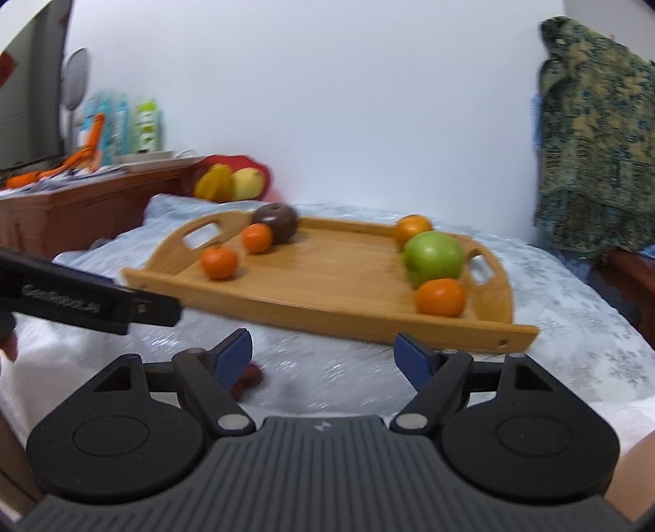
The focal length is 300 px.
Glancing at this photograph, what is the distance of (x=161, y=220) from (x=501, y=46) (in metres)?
0.91

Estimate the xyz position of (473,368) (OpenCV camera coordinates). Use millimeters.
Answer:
(47, 34, 84)

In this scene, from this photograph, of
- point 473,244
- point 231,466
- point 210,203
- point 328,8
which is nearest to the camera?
point 231,466

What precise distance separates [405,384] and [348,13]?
84.8cm

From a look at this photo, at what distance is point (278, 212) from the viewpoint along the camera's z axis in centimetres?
38.0

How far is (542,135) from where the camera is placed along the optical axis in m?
0.58

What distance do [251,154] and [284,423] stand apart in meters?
0.83

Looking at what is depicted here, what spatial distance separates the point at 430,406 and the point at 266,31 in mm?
920

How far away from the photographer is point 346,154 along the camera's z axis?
2.452ft

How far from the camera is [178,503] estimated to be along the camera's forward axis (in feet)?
0.10

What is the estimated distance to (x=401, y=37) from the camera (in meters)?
0.61

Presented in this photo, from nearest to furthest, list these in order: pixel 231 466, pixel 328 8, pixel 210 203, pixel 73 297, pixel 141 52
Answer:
pixel 231 466 < pixel 73 297 < pixel 210 203 < pixel 328 8 < pixel 141 52

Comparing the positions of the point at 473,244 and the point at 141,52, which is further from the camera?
the point at 141,52

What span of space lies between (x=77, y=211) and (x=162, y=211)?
17.7 centimetres

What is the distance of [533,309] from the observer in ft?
0.88

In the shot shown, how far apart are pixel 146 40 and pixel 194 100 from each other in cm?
37.0

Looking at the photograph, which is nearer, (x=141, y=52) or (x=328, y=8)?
(x=328, y=8)

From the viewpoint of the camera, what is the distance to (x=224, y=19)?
661 millimetres

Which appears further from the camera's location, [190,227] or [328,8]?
[328,8]

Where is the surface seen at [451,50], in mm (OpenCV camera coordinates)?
(325, -538, 592)

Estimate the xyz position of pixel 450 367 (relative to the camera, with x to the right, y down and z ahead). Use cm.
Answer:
(3.8, 3.2, 8.2)

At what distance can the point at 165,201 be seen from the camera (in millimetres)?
535

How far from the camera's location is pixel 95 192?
423mm
